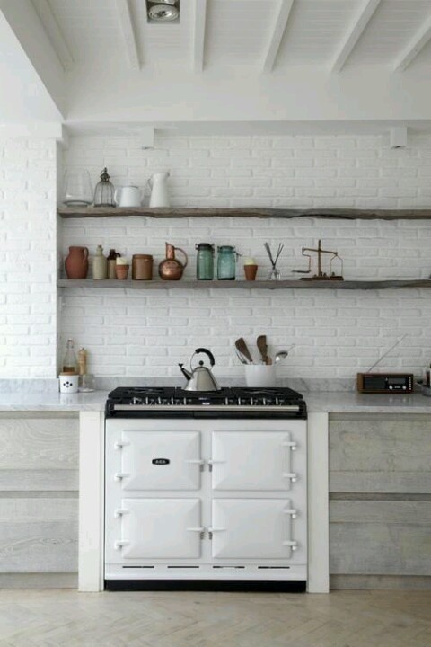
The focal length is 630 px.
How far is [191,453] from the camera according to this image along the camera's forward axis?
3.16 m

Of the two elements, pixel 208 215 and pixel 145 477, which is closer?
pixel 145 477

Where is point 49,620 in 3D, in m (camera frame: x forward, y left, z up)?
(2.87, 0.75, -1.35)

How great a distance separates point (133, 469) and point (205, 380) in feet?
2.03

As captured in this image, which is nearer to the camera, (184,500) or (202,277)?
(184,500)

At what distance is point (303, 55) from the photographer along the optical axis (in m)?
3.60

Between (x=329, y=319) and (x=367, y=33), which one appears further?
(x=329, y=319)

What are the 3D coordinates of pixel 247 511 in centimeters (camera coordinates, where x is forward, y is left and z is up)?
(316, -16, -94)

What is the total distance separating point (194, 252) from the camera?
3996 mm

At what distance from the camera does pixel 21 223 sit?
385 centimetres

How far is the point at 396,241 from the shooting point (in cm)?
400

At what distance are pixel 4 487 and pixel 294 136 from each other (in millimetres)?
2677

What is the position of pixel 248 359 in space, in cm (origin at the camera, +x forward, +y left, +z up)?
(385, -20, -22)

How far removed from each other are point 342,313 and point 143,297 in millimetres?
1265

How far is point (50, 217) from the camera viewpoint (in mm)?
3848

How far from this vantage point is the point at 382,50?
355 cm

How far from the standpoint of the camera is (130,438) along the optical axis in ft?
10.4

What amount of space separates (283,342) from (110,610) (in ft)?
6.05

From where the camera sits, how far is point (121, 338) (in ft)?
13.1

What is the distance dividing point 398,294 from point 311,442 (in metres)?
1.30

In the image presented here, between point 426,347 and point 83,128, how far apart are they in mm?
2529
